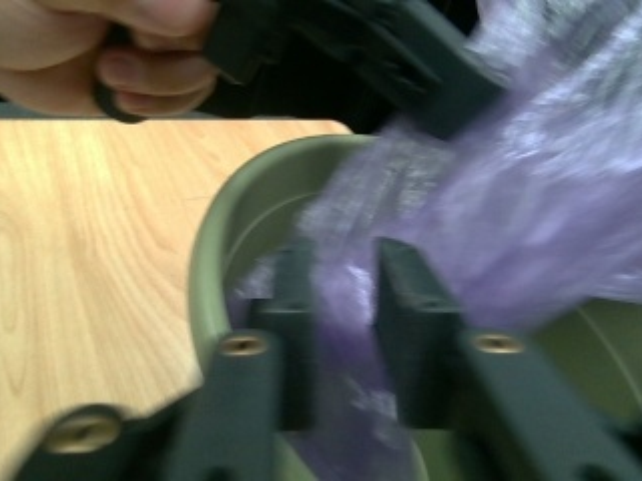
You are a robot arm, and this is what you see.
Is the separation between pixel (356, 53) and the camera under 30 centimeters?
yes

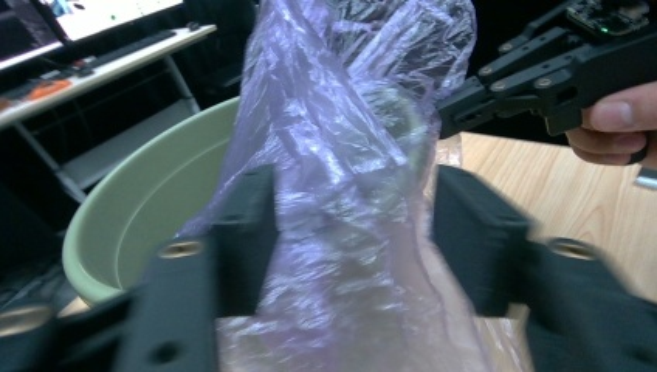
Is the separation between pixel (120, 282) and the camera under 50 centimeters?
yes

